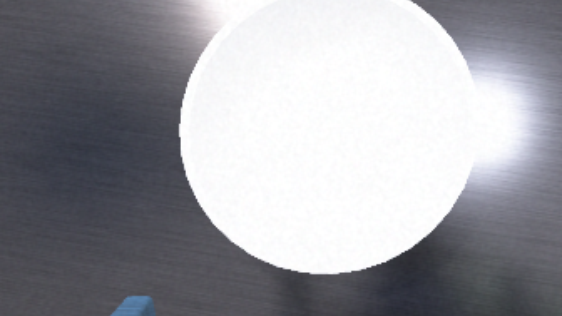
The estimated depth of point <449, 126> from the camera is 0.158 m.
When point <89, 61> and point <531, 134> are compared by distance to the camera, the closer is point <531, 134>.
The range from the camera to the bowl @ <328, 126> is 0.174 m.
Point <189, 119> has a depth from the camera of 0.172 m.
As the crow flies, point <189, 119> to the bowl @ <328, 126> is 0.043 m.
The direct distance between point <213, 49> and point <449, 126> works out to 0.078 m.
